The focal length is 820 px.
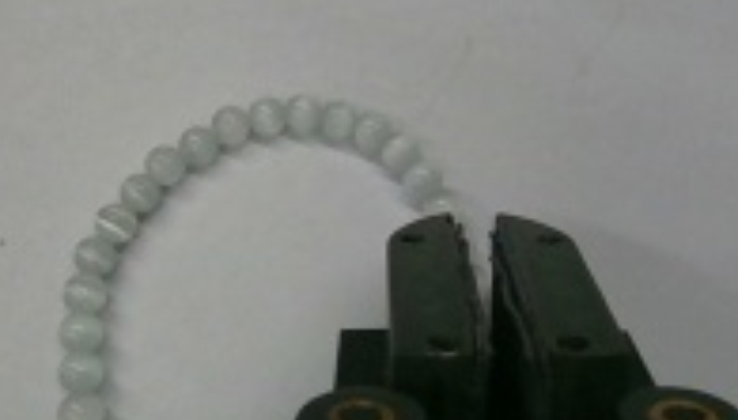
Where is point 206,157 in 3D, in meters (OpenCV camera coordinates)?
(-0.025, -0.008, 0.127)

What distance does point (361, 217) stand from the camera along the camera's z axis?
0.121 m

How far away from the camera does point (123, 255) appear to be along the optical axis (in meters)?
0.122

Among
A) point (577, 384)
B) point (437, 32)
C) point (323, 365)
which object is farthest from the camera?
point (437, 32)

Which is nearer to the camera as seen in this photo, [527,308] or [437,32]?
[527,308]

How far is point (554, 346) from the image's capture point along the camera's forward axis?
0.244ft

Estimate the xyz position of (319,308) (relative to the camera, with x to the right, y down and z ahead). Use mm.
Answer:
(-7, 14, 115)

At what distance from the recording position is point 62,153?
131mm

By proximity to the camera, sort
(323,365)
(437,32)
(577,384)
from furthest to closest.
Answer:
(437,32)
(323,365)
(577,384)

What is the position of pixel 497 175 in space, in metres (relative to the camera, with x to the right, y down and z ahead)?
(0.019, -0.005, 0.122)

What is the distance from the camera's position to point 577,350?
2.98 inches

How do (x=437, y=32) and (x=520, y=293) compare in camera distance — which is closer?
(x=520, y=293)

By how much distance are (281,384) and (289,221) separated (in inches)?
0.96

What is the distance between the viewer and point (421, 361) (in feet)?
0.247

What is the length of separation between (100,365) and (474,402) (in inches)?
2.42

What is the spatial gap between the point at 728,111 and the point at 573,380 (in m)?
0.069

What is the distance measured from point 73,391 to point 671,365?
0.081 m

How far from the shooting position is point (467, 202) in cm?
12.0

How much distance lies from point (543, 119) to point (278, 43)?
45 mm

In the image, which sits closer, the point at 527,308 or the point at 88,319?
the point at 527,308

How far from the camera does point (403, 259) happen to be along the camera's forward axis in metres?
0.092

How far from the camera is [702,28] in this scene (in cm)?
13.1
